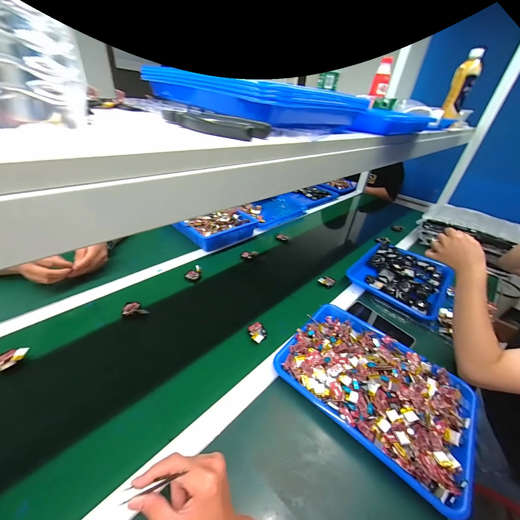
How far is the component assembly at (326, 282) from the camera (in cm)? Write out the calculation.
Edge pixels: (319, 278), (334, 285)
Physical size ≈ 5.1 cm
Apparent size = √((334 − 319)² + (285 − 278)²) = 17 px
Focal length ≈ 240 px
Depth = focal length × physical size / apparent size = 240 × 5.1 / 17 = 72.0 cm
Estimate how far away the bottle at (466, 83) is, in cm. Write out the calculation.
Edge pixels: (480, 47), (444, 118)
Physical size ≈ 26.5 cm
Apparent size = √((480 − 444)² + (118 − 47)²) = 80 px
Depth = focal length × physical size / apparent size = 240 × 26.5 / 80 = 79.5 cm
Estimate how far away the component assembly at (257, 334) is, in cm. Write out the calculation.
Edge pixels: (251, 324), (261, 342)
Physical size ≈ 4.8 cm
Apparent size = √((261 − 251)² + (342 − 324)²) = 21 px
Depth = focal length × physical size / apparent size = 240 × 4.8 / 21 = 54.9 cm
